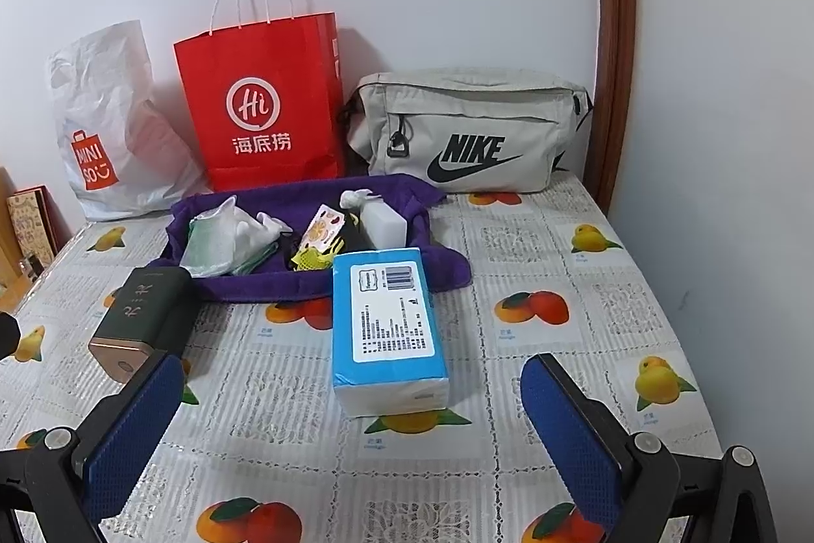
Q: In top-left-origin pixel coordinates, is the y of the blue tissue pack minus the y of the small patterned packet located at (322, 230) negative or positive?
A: positive
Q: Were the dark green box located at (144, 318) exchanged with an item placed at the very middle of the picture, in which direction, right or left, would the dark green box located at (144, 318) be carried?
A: right
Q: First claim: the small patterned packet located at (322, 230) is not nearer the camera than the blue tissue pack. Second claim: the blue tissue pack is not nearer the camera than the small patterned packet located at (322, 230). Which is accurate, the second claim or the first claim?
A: the first claim
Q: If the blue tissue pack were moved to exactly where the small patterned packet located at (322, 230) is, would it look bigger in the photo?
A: no
